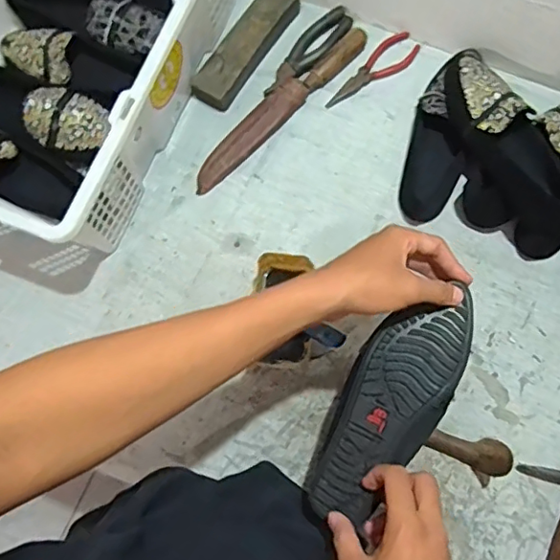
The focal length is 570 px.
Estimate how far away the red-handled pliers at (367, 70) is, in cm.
78.6
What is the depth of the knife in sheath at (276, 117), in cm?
76.9
